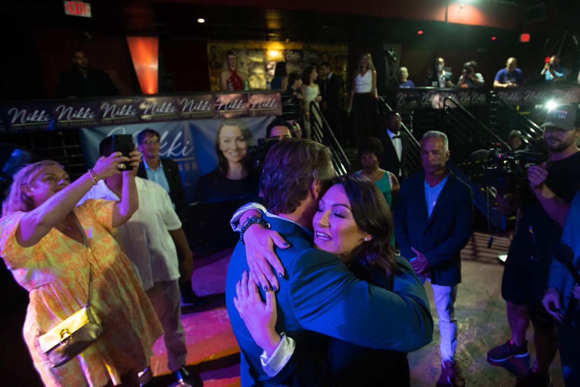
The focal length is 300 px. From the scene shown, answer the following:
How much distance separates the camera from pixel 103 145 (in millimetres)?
2756

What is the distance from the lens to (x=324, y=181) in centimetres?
128

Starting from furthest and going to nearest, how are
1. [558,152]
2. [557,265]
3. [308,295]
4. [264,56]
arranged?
1. [264,56]
2. [558,152]
3. [557,265]
4. [308,295]

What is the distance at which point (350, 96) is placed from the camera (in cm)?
1220

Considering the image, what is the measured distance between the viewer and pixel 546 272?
2.37 m

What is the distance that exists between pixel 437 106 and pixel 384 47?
384 centimetres

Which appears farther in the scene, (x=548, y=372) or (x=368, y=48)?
(x=368, y=48)

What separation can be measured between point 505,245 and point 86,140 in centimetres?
752

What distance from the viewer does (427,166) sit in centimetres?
269

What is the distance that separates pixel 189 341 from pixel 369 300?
124 inches

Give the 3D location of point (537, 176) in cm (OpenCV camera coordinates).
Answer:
(178, -12, 217)

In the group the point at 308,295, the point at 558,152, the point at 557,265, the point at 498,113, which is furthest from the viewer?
the point at 498,113

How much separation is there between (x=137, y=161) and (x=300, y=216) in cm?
168

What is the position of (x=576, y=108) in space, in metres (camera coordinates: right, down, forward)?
(2.23, -0.66, 2.36)

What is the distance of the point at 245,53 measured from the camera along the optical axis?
1064cm

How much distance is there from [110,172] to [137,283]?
87cm

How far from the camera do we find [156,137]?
3625 millimetres

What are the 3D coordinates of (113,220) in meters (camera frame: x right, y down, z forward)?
(-1.33, 0.20, 2.27)

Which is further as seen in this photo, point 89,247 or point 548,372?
point 548,372

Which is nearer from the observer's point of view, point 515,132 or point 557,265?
point 557,265

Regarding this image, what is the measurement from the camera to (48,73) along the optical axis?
8016mm

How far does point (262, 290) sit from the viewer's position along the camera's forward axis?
43.3 inches

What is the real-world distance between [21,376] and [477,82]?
499 inches
